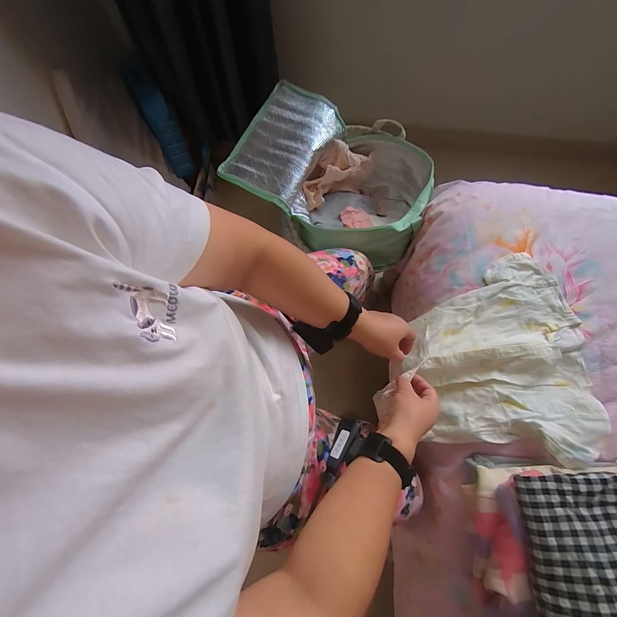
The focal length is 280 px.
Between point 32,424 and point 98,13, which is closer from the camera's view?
point 32,424

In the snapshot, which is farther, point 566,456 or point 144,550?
point 566,456

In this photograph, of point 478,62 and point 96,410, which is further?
point 478,62

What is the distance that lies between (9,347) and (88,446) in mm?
63

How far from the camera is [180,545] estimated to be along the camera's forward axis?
16.3cm

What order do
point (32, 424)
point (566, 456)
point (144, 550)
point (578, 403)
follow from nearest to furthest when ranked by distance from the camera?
point (32, 424) → point (144, 550) → point (566, 456) → point (578, 403)

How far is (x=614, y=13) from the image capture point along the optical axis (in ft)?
2.548

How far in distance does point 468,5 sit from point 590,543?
1.233m

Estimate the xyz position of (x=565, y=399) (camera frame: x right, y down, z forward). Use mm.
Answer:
(452, 161, 491)

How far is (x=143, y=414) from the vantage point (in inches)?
6.47

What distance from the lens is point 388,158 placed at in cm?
81.4

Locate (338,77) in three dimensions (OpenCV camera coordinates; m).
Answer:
(0.117, -0.895, 1.080)

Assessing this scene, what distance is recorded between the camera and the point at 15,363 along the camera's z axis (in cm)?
12.4

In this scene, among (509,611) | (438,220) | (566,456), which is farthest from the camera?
(438,220)

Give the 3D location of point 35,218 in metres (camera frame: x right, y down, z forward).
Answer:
(-0.127, -0.042, 0.130)

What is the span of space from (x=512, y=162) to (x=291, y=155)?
122.2 cm

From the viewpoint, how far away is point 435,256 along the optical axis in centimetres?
62.1

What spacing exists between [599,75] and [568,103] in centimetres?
9.9

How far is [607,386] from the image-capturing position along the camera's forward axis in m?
0.523

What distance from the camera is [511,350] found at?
50.1cm

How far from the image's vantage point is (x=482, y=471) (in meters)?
0.422

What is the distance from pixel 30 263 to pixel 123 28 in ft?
3.489

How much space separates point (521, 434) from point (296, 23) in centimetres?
132.0
